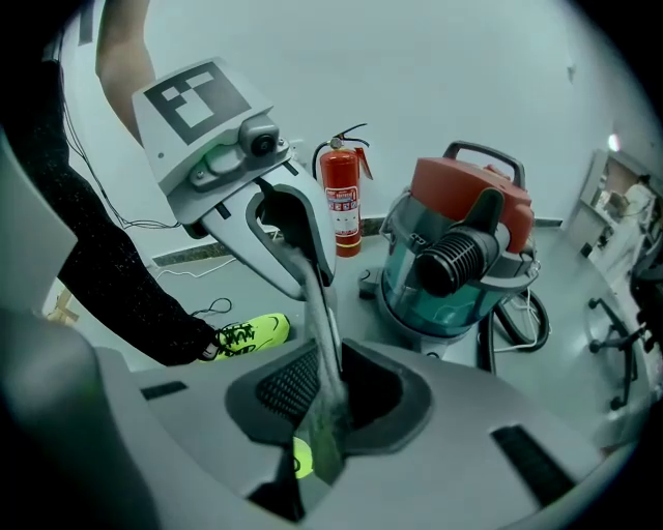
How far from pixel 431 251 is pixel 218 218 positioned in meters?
0.173

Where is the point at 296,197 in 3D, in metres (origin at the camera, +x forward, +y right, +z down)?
(0.122, -0.028, -0.055)

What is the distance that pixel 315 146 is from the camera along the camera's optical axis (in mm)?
478

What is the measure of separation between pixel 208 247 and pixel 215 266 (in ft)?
0.437

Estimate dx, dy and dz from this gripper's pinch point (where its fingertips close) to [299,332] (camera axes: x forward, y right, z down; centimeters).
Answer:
(36.3, -9.2, 17.1)

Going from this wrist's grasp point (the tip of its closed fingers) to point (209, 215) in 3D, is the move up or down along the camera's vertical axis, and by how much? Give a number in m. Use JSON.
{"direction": "up", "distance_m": 0.085}

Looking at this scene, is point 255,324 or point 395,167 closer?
point 255,324

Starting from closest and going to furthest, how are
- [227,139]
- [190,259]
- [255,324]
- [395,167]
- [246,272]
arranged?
1. [227,139]
2. [255,324]
3. [395,167]
4. [246,272]
5. [190,259]

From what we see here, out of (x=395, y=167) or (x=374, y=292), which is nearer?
(x=374, y=292)

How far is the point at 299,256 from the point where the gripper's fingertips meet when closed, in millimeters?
71

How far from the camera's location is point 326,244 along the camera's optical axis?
0.132 meters

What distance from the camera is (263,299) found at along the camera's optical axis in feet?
1.864

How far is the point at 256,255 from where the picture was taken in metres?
0.102

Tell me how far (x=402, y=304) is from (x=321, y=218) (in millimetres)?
301

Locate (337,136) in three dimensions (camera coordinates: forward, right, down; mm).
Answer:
(404, 20, -393)

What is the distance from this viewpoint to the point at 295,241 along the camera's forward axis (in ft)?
0.497

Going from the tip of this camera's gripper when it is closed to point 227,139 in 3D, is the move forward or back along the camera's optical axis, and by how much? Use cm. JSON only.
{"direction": "back", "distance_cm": 3.1}

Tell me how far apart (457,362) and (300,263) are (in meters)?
0.520

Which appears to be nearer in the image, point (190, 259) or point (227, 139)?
point (227, 139)

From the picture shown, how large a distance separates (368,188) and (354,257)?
11.66 inches

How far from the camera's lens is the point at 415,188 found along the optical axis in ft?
0.702

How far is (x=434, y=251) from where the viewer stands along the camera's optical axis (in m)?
0.125

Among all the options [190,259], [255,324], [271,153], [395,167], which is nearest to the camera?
[271,153]

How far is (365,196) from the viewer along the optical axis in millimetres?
622

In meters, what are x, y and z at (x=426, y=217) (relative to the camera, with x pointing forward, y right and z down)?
(0.203, 0.140, -0.066)

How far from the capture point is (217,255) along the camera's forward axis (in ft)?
2.629

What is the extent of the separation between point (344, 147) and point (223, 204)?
47.4 cm
